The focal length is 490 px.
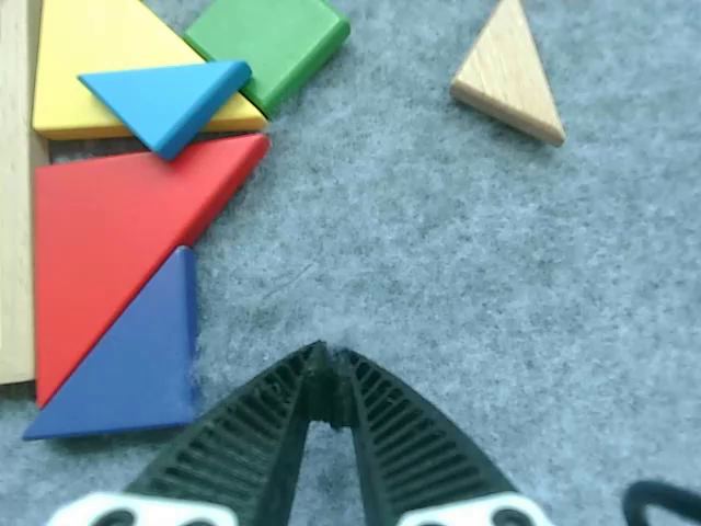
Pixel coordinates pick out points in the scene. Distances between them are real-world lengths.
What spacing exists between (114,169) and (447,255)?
0.095 m

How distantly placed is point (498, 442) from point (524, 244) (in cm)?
5.3

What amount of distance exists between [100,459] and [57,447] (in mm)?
13

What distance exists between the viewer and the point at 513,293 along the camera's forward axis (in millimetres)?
135

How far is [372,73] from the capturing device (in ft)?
0.480

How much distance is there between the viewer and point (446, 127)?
142mm

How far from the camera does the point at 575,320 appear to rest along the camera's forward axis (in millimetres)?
132

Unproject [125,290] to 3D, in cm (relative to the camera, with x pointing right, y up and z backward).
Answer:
(-6.3, -0.7, -13.2)

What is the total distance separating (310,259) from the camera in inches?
5.49

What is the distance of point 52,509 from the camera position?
0.135 metres

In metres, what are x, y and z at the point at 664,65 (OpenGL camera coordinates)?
(0.085, 0.056, -0.139)

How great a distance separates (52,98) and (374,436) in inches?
5.17

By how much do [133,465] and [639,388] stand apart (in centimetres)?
13.6

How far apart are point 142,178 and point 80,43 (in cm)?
4.7

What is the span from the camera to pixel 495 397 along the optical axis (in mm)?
130

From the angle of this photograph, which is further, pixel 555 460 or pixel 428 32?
pixel 428 32

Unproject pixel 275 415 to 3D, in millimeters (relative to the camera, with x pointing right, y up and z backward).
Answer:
(-17, -30, -98)

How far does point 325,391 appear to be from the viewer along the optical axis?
0.112 metres

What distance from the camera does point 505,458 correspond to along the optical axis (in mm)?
128
